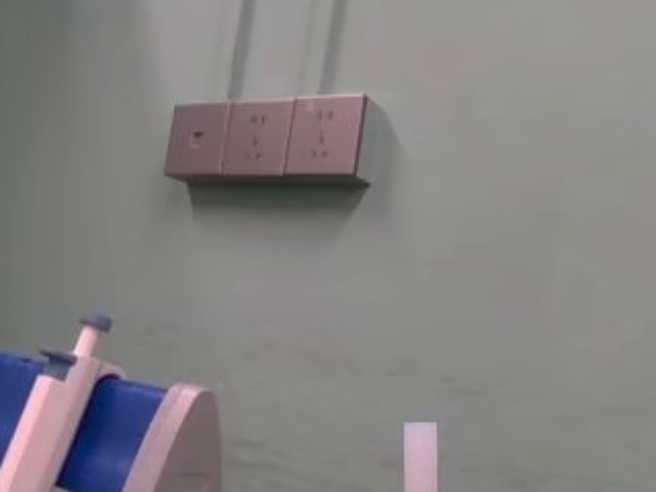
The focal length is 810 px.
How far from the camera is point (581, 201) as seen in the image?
0.736 metres

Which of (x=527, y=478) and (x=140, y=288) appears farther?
(x=140, y=288)

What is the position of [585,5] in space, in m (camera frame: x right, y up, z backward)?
(0.247, 0.231, -0.772)

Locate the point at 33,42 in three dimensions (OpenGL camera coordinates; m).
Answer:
(-0.430, 0.298, -1.222)

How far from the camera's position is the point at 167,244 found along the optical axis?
3.279 feet

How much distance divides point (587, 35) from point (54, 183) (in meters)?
0.732

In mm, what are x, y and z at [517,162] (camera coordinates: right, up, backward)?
(183, 80, -776)

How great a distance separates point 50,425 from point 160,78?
689 mm

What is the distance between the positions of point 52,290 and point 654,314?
77.0 cm

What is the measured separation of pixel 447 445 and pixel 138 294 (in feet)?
1.475

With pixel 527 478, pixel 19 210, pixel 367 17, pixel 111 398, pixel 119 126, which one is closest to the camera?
pixel 111 398

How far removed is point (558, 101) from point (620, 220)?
134 millimetres

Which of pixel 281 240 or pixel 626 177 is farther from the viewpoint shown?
pixel 281 240

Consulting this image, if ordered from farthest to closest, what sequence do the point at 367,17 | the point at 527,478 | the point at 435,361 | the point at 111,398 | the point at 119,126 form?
the point at 119,126 → the point at 367,17 → the point at 435,361 → the point at 527,478 → the point at 111,398

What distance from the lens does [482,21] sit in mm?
828

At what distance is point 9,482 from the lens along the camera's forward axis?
437mm

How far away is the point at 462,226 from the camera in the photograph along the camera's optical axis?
0.794m

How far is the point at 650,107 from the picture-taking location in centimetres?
71.8

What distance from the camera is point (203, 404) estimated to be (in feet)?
1.471

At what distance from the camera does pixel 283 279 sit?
2.940 ft

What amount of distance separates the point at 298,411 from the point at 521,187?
1.075 feet

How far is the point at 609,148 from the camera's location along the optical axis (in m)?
0.731

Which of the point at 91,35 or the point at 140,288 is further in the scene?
the point at 91,35
